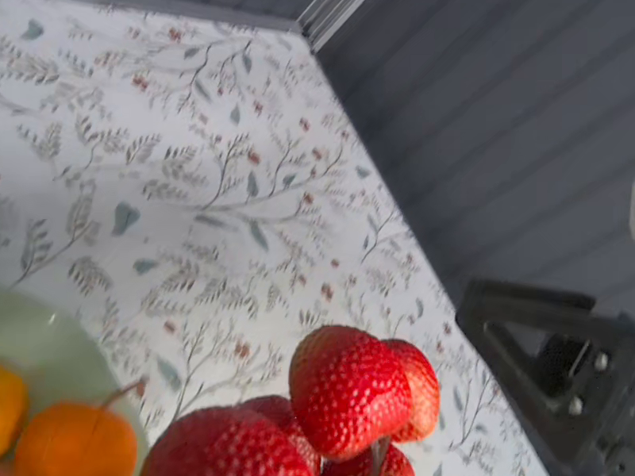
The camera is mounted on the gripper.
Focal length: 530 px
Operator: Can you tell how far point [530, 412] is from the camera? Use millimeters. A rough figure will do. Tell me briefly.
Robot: 239 mm or so.
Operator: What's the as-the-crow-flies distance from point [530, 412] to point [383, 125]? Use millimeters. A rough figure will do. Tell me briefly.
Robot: About 590 mm.
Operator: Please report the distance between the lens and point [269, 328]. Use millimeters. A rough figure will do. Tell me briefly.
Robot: Looks like 467 mm.
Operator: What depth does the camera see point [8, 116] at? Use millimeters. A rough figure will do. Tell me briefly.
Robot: About 391 mm from the camera.
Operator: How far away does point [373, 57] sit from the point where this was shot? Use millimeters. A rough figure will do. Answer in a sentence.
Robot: The depth is 774 mm.
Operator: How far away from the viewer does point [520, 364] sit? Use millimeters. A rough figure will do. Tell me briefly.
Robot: Depth: 243 mm.
